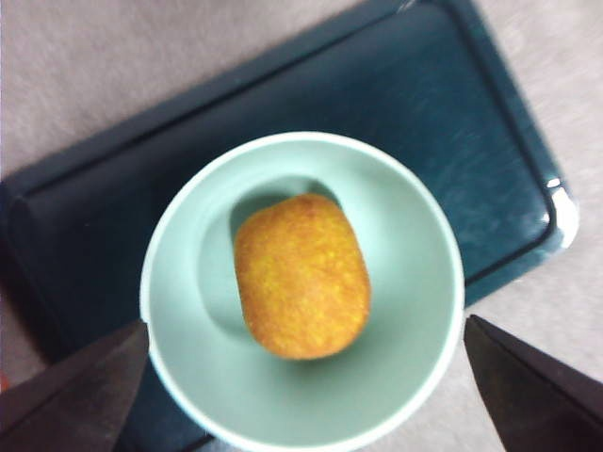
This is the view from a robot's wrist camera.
Prompt: If a spotlight crossed the photo starting at the left edge, would it light the dark tray at x=409, y=79 after or before lighting the centre?
Response: After

Prompt: Does the part of the dark tray at x=409, y=79 fall inside the left half of the frame?
Response: No

